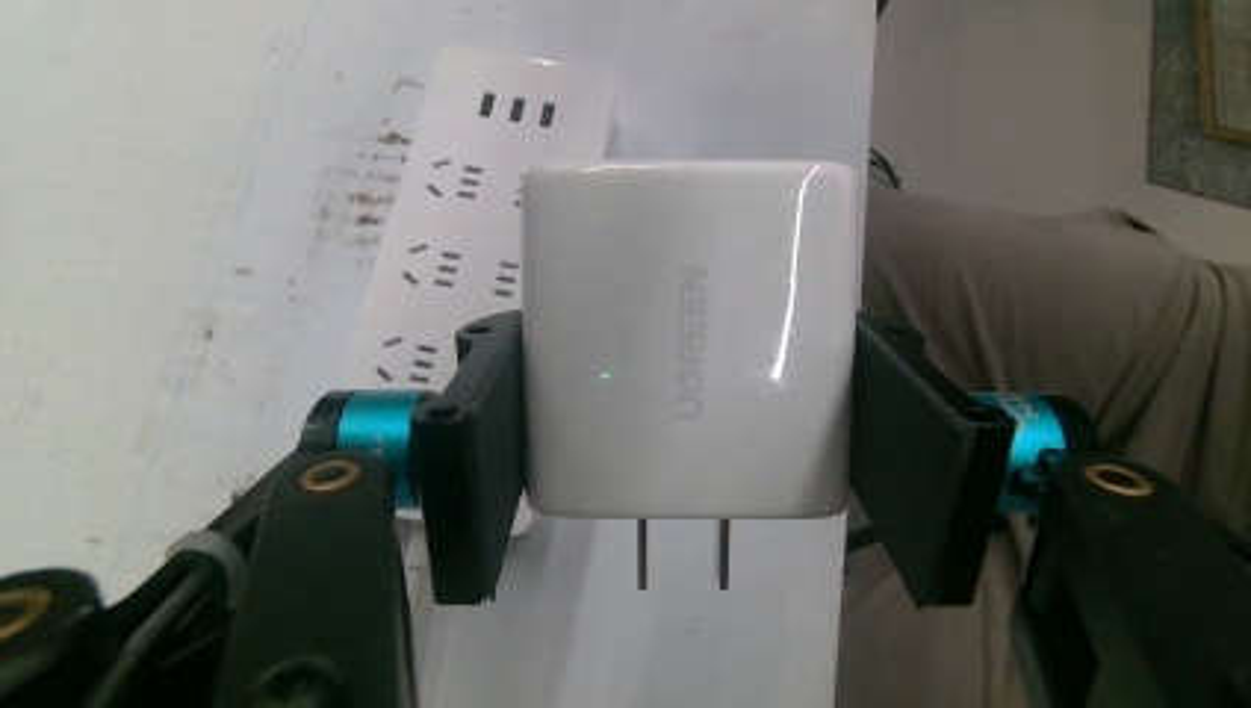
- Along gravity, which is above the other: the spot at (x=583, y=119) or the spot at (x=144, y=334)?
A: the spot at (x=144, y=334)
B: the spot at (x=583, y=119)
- B
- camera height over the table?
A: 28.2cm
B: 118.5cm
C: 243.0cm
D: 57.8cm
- A
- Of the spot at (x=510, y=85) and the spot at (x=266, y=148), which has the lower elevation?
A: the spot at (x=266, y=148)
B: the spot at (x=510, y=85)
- A
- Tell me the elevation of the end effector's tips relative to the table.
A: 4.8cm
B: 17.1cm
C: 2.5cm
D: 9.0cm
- B
